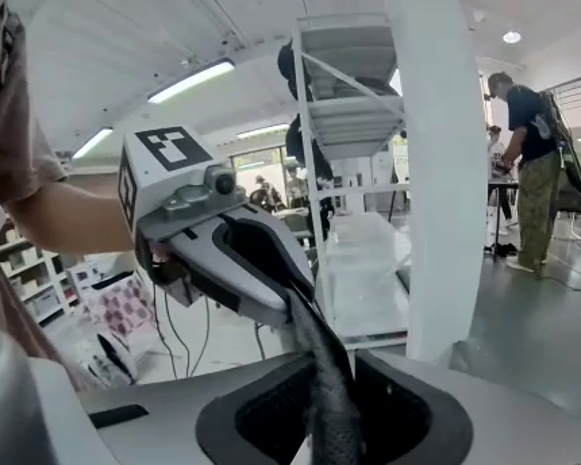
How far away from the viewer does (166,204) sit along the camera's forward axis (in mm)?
149

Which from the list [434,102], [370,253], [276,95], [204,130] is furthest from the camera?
[204,130]

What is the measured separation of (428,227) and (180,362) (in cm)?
185.7

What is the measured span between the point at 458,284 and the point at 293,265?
2.750 feet

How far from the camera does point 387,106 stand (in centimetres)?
76.4

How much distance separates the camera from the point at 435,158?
22.64 inches

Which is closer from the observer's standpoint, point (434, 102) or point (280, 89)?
point (434, 102)

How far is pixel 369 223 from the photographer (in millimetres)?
1996

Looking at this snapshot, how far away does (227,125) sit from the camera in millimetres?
4263

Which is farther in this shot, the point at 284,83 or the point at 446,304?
the point at 284,83

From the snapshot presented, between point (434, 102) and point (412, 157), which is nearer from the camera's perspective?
point (434, 102)

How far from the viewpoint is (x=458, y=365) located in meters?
0.610

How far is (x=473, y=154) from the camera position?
51.8 cm

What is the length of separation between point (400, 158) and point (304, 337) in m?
6.480

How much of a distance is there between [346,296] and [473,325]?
93.9 centimetres

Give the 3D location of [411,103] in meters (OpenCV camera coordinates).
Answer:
(0.435, -0.515, 0.633)

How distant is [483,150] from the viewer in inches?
19.70

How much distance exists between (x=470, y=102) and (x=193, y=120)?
473.3cm

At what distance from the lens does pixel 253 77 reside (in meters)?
2.823

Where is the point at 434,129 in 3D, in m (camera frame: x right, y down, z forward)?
(0.470, -0.372, 0.554)

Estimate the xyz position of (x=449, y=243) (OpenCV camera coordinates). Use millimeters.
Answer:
(586, 33, 615)

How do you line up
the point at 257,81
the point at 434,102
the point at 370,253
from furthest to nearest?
the point at 257,81, the point at 370,253, the point at 434,102

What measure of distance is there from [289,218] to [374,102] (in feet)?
6.726
